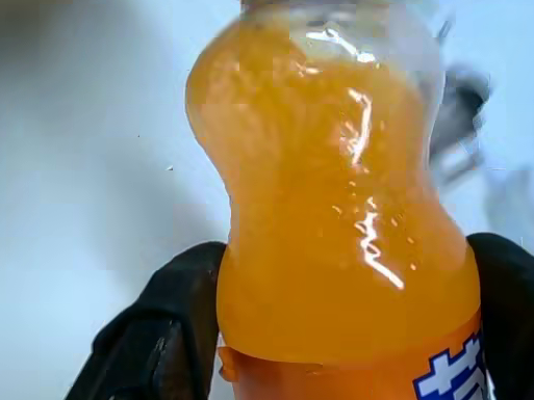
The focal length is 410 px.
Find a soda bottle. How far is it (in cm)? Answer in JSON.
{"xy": [349, 285], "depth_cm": 7.1}
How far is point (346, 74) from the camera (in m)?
0.073
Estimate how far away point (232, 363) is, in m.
0.078
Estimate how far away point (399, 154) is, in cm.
7.7
